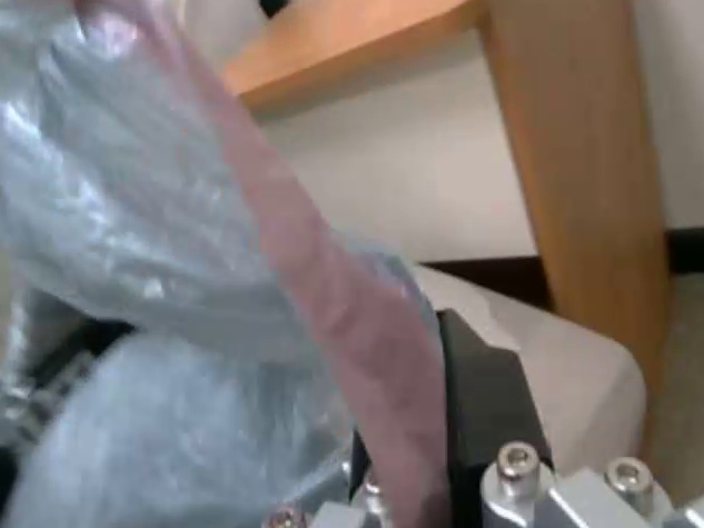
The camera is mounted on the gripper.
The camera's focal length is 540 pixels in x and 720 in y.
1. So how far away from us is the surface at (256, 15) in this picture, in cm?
80.5
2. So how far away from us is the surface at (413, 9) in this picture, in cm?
38.3
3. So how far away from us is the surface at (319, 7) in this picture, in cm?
59.8
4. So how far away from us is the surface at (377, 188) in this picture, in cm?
46.6
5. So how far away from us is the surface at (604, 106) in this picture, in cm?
51.8
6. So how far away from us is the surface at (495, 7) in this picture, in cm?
34.6
